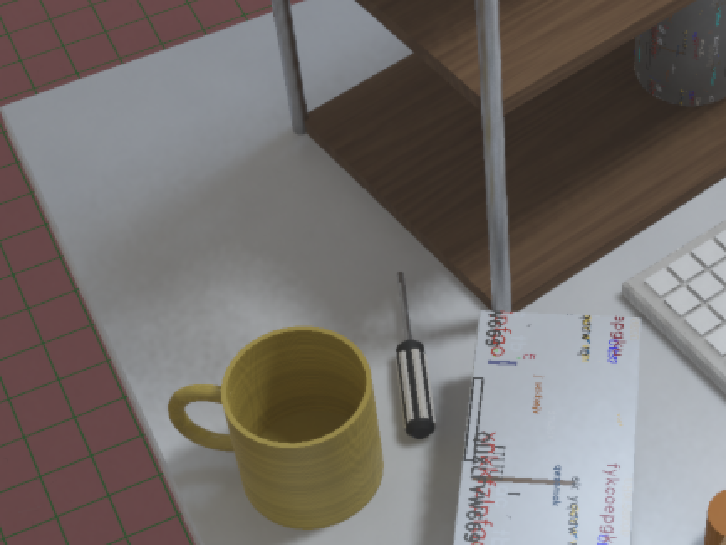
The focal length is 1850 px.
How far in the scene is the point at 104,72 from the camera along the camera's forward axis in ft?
4.293

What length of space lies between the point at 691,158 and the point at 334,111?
0.241 metres

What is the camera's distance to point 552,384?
1.028 meters

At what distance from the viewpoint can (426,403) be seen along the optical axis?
1082mm

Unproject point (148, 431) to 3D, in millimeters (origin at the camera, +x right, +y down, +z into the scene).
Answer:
(-127, 94, 1109)

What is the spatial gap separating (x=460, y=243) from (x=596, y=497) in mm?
240

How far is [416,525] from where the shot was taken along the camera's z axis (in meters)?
1.048

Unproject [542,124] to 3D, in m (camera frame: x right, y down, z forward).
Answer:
(0.119, -0.098, 1.225)

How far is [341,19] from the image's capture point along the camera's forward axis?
4.344 ft

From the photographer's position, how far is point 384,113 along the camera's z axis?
1244mm

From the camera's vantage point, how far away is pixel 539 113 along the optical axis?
4.043ft

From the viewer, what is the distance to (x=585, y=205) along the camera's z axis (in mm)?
1176

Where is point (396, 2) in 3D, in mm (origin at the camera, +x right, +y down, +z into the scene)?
(19, -153, 1053)

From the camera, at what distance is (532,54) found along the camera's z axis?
3.337 ft
